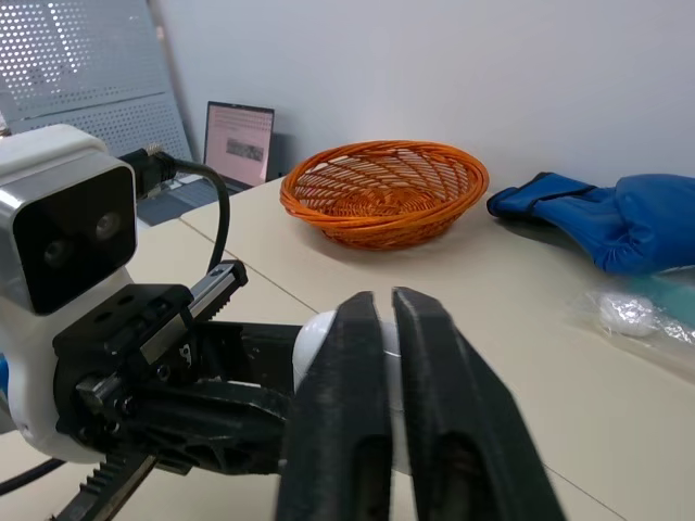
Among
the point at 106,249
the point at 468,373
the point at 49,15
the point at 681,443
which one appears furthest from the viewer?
the point at 49,15

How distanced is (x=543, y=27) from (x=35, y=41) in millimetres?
1301

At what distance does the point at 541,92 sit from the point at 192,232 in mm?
532

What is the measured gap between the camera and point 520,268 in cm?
49.8

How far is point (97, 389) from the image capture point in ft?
0.412

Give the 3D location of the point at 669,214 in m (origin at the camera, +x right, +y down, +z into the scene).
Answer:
(0.301, -0.045, 0.390)

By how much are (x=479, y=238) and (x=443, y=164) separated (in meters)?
0.143

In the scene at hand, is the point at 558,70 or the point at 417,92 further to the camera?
the point at 417,92

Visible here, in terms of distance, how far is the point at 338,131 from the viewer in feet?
2.870

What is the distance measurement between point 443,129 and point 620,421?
50.2cm

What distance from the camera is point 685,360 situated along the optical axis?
354 mm

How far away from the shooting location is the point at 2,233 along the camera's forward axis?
0.370 ft

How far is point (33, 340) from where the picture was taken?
136mm

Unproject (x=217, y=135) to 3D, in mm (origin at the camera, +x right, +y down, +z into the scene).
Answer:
(-348, -338, 1119)

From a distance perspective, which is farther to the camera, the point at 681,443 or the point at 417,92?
the point at 417,92

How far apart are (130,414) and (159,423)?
1.3cm

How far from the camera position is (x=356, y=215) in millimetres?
622

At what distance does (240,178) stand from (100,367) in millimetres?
973

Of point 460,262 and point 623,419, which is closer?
point 623,419

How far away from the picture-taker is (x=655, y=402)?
0.332m

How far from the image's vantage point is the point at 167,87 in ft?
4.497

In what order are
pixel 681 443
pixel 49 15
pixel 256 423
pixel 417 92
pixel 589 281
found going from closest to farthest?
pixel 256 423 < pixel 681 443 < pixel 589 281 < pixel 417 92 < pixel 49 15

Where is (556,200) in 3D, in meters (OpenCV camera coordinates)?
(0.250, -0.074, 0.503)
